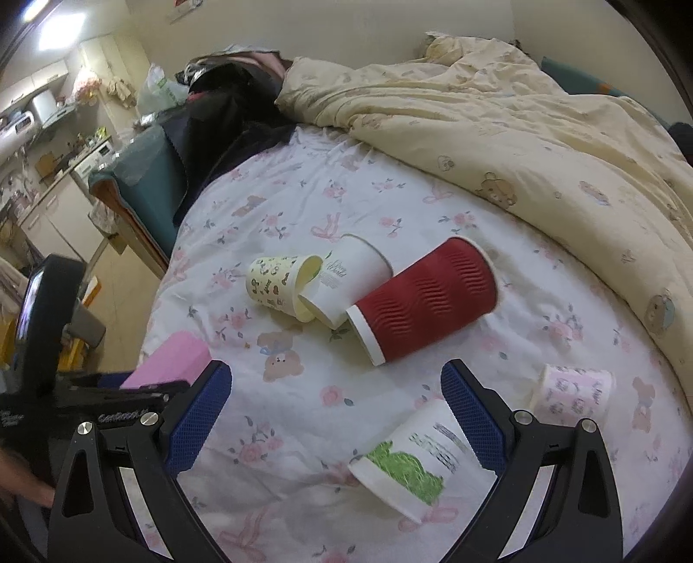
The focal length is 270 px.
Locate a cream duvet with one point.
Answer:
[520,130]

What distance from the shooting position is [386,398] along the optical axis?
223 millimetres

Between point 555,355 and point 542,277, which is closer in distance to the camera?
point 555,355

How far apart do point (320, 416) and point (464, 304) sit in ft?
0.528

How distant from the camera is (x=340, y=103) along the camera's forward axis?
1.745 feet

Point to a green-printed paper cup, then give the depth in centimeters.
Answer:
(407, 468), 13.6 centimeters

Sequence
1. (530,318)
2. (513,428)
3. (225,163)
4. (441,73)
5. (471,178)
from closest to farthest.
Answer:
1. (513,428)
2. (530,318)
3. (471,178)
4. (225,163)
5. (441,73)

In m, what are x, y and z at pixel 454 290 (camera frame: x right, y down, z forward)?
(0.099, 0.002, 0.207)

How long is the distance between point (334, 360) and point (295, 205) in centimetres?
26.3

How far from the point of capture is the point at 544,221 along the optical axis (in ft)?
0.839

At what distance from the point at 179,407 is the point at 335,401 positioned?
175 millimetres

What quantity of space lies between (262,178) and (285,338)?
0.364 metres

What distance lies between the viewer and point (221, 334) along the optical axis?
0.296 m

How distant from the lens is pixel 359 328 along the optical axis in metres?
0.211

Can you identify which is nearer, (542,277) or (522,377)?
(522,377)

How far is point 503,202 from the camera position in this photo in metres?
0.300

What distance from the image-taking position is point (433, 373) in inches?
8.97

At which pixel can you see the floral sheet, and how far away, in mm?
(303, 208), 402 mm

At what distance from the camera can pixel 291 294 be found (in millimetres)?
248

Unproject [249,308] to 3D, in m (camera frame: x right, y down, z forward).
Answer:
(-0.103, 0.024, 0.308)
